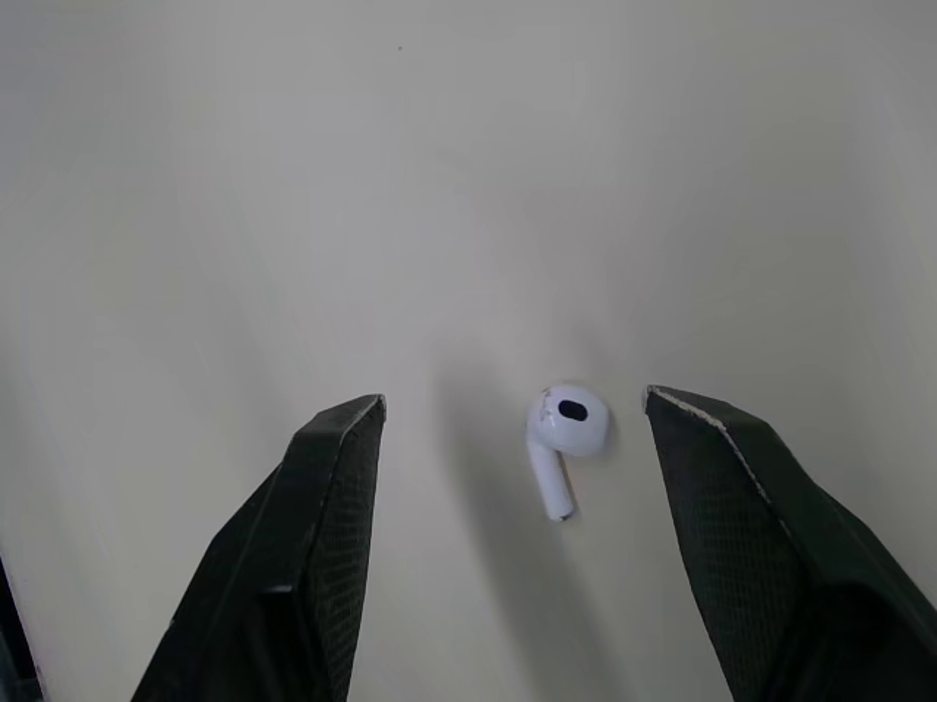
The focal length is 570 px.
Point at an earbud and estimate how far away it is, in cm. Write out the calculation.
Pixel: (567, 420)
Edges: (539, 488), (584, 389)
Size in pixels = sqrt((584 - 539)**2 + (488 - 389)**2) = 109 px
Physical size ~ 2.6 cm
Distance = focal length * physical size / size in pixels = 570 * 2.6 / 109 = 13.6 cm
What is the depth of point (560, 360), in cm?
13.5
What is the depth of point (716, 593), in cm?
7.6
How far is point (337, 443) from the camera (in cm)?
7.5
